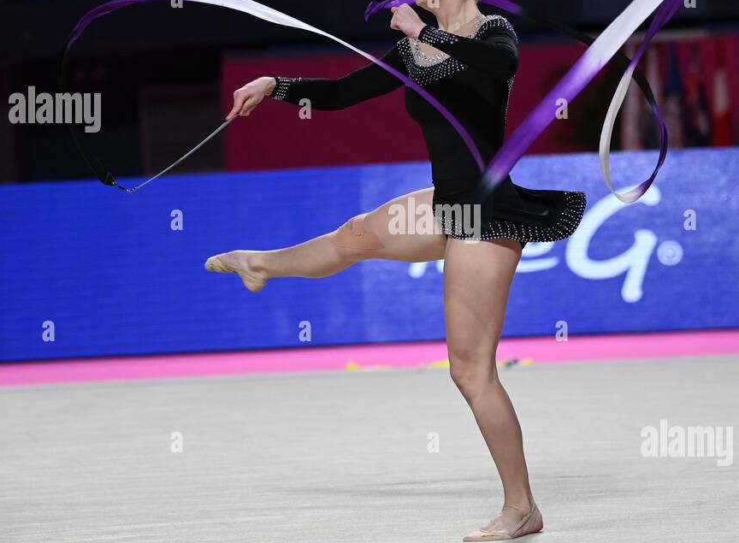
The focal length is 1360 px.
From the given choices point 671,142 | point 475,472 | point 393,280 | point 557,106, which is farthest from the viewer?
point 671,142

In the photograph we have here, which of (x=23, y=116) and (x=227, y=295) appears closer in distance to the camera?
(x=227, y=295)

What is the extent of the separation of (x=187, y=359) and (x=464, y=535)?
629 cm

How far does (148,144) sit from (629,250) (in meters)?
8.49

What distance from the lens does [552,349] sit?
969 centimetres

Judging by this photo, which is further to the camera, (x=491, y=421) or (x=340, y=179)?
(x=340, y=179)

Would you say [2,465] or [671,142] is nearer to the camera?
[2,465]

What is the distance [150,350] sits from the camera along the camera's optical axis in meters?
10.4

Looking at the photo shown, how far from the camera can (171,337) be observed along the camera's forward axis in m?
10.4

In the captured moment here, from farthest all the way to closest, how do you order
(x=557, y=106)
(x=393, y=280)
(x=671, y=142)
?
(x=671, y=142)
(x=393, y=280)
(x=557, y=106)

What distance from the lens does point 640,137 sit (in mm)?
14546

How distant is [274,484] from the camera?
17.4ft

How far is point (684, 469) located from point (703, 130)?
1002 cm

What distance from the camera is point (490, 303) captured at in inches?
161

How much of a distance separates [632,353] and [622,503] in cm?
480

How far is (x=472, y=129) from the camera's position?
4.12 meters

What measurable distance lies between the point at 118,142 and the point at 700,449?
41.8ft

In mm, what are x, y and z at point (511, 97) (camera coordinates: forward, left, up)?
(14998, -1574, 1920)

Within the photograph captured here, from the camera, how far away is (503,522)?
4.13m

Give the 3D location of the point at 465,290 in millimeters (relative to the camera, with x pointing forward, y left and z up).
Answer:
(4070, -288, -56)

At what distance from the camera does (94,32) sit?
586 inches

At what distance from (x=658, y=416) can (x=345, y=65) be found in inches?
345

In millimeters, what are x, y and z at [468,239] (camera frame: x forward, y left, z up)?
(4080, -296, 95)
